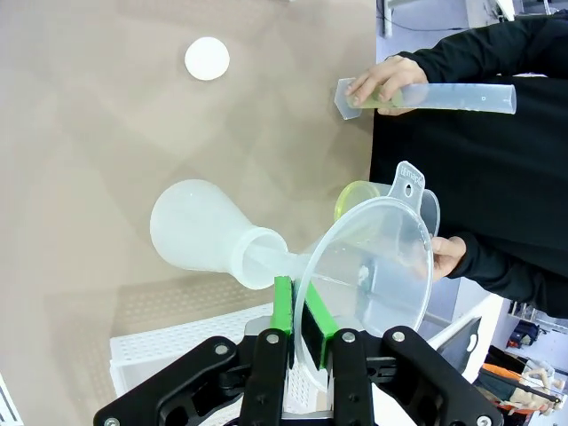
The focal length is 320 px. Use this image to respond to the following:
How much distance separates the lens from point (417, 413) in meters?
0.085

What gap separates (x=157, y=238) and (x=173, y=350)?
0.412 feet

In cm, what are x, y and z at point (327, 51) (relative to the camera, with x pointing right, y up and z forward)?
(6.3, 26.0, 44.9)

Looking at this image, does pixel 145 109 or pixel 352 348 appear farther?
pixel 145 109

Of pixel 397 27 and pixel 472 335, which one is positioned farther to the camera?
pixel 397 27

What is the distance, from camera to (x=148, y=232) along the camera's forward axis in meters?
0.341

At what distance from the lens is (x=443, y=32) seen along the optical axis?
226.4cm

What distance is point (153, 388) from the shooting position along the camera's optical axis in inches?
3.02

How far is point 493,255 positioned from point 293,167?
353 mm

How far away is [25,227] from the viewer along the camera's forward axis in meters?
0.254

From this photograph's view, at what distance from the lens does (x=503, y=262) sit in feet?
1.468

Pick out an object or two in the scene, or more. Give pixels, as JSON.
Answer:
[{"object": "clear funnel", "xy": [369, 275]}]

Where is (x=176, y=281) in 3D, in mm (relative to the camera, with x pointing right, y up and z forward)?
(-135, -77, 370)

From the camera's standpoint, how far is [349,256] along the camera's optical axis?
0.598 feet

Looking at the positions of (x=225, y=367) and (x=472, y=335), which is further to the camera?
(x=472, y=335)

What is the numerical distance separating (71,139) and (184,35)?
176 millimetres

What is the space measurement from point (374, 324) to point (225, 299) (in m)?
0.268

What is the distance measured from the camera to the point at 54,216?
0.274 m
